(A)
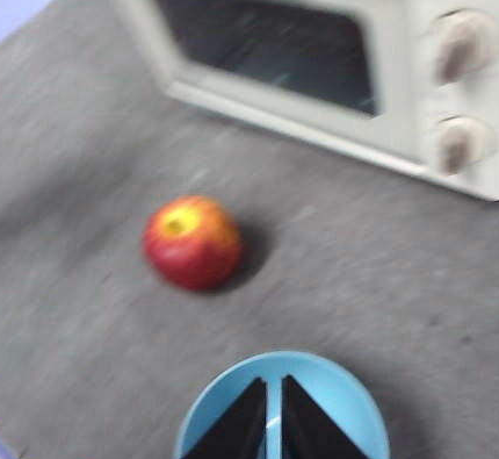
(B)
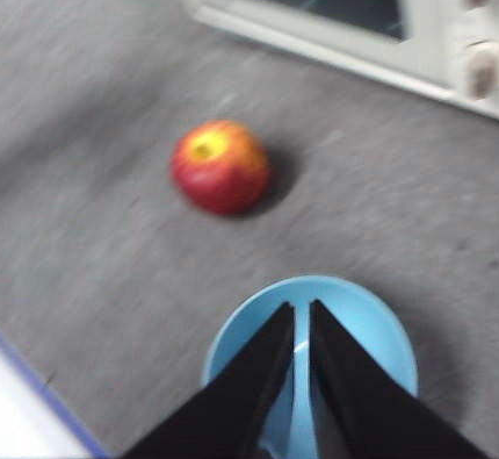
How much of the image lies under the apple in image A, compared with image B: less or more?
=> less
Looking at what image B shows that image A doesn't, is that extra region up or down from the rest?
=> down
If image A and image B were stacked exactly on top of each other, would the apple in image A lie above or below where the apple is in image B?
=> below
